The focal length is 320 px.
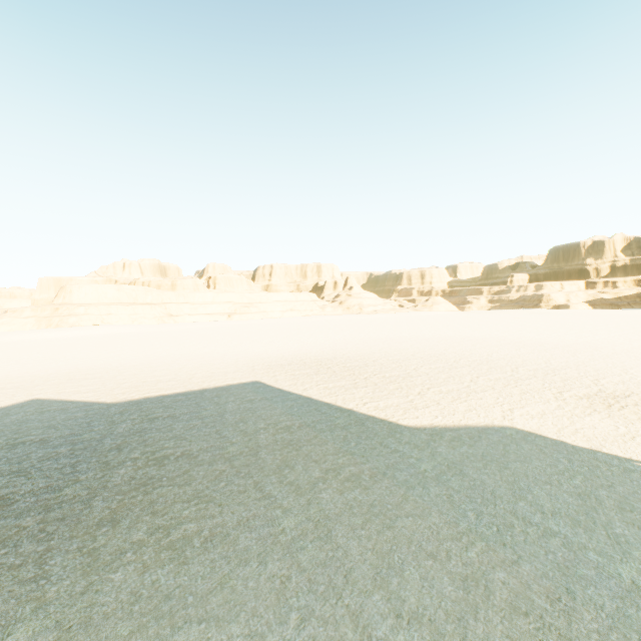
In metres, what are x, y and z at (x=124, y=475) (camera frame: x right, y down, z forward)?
(-4.81, 3.80, 7.87)

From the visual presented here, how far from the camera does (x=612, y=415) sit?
35.5 ft

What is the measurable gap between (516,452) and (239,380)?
13.3 m

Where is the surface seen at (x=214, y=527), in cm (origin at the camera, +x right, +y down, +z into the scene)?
(-195, 381, 591)

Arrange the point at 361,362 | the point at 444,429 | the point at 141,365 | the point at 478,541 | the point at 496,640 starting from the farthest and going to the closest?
the point at 141,365, the point at 361,362, the point at 444,429, the point at 478,541, the point at 496,640

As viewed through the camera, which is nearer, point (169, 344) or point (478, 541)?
point (478, 541)

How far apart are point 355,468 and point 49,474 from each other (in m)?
7.64

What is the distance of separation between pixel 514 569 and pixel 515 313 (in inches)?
3388

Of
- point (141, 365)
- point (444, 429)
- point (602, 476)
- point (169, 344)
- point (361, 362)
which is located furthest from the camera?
point (169, 344)

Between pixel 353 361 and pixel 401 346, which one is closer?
pixel 353 361

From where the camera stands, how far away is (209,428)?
1077 centimetres

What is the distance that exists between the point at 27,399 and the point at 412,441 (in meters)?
17.4

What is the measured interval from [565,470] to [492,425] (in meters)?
2.81

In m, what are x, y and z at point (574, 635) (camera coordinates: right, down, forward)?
(3.04, 3.77, 3.83)

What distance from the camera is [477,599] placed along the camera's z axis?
433 centimetres

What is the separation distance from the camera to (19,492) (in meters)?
7.26

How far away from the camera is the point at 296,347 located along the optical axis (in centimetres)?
3069

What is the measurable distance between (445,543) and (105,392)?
653 inches

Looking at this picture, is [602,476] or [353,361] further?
[353,361]

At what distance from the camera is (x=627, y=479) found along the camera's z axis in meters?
7.04

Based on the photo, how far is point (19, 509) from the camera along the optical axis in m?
6.63

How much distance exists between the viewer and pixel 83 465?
8445 mm

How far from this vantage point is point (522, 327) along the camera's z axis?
44.4 m
